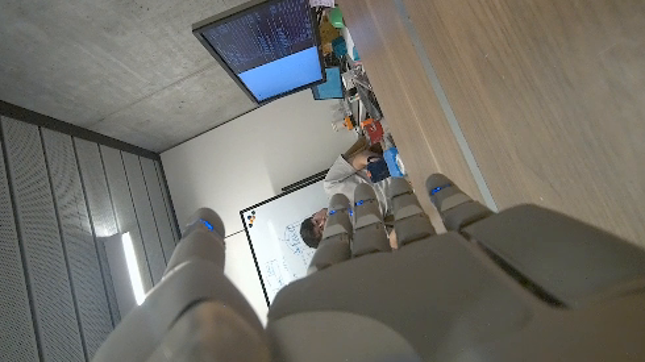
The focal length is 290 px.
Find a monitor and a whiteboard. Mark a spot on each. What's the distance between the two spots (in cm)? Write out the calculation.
Monitor: at (258, 37), depth ≈ 97.9 cm
Whiteboard: at (282, 253), depth ≈ 206.9 cm
Gap across the image ≈ 90.9 cm
Depth gap = 206.9 − 97.9 = 109.0 cm
Straight-line distance = √(gap across the image² + depth gap²) = √(90.9² + 109.0²) = 141.9 cm
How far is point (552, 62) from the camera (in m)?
0.172
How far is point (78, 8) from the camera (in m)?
1.178
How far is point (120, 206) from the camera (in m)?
1.997
